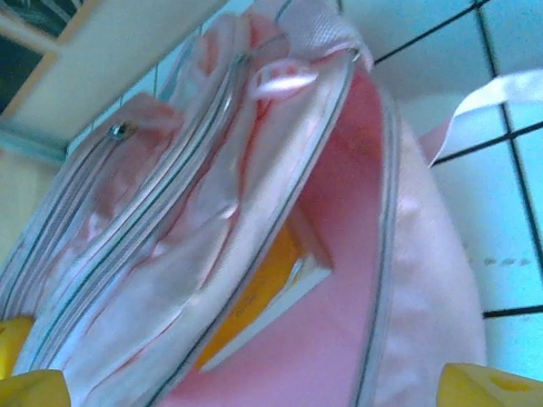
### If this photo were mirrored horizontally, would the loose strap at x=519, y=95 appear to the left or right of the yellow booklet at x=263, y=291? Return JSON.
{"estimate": "left"}

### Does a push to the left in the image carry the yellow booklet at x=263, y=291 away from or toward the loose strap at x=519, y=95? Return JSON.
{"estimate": "away from"}

